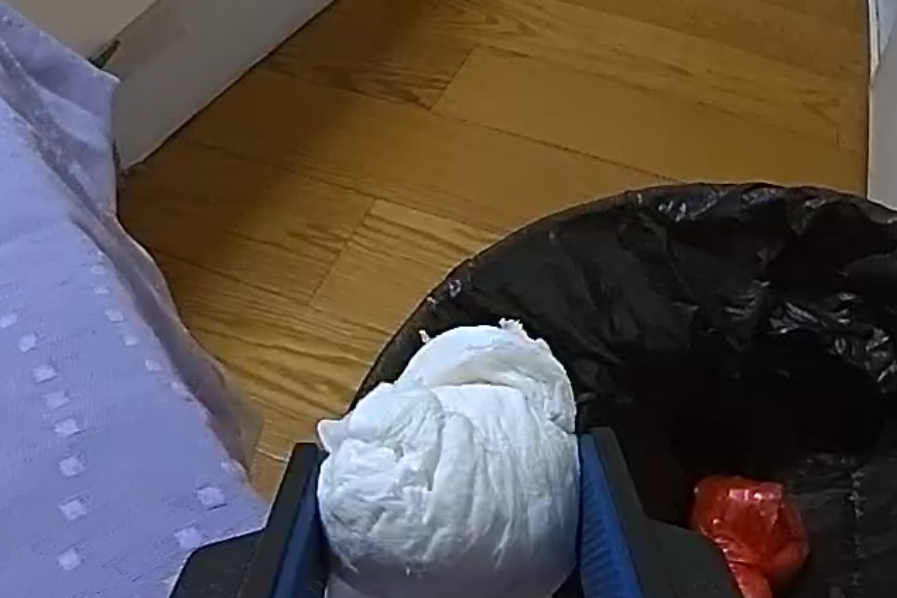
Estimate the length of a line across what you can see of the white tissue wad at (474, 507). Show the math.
True size ≈ 3.2 cm
Opposite edges: (321, 516), (577, 501)
Size in the image = √((577 − 321)² + (516 − 501)²) = 256 px
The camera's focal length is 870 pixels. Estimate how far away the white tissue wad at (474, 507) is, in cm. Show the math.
Depth = focal length × true size / size in the image = 870 × 3.2 / 256 = 10.9 cm
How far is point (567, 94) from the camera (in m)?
1.246
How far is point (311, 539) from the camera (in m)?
0.099
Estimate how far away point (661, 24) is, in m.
1.390
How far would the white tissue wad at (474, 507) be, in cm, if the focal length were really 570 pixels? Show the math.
Depth = focal length × true size / size in the image = 570 × 3.2 / 256 = 7.1 cm
